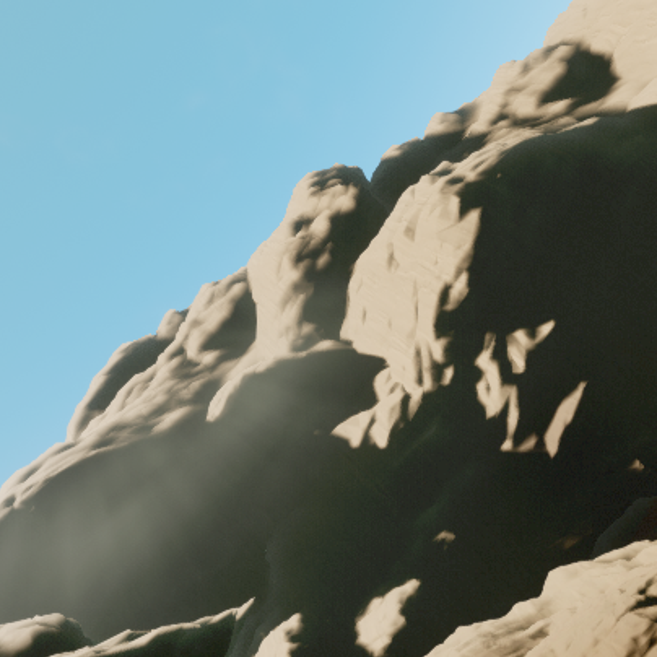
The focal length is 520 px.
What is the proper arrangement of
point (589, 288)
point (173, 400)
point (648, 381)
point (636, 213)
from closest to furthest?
point (648, 381) < point (589, 288) < point (636, 213) < point (173, 400)

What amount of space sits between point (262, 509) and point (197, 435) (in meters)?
15.5

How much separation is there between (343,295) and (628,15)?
58397 millimetres

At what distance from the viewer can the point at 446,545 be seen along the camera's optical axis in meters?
43.1

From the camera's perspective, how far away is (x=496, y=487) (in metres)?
45.7

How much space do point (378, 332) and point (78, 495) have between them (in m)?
41.7

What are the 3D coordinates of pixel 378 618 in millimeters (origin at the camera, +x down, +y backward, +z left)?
(21906, -39910, -3827)

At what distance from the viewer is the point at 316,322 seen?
233 feet

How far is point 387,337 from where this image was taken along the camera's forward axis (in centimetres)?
5993

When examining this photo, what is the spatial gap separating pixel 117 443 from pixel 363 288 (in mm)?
38501

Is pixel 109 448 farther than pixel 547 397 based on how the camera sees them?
Yes

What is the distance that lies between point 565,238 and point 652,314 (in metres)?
11.5

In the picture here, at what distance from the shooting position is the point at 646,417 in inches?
1817

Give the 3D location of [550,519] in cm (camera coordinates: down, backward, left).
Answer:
(1543, -4213, -1808)

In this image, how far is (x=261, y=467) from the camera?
6269 cm

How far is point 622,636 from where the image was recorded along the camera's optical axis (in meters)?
15.7

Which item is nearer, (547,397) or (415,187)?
(547,397)

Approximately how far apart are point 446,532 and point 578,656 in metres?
28.2

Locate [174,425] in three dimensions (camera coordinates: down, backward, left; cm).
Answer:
(1287, -7095, 2053)

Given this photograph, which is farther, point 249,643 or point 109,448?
point 109,448

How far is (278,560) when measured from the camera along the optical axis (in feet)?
170

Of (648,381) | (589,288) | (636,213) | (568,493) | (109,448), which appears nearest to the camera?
(568,493)

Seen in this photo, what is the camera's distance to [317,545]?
50.1 m
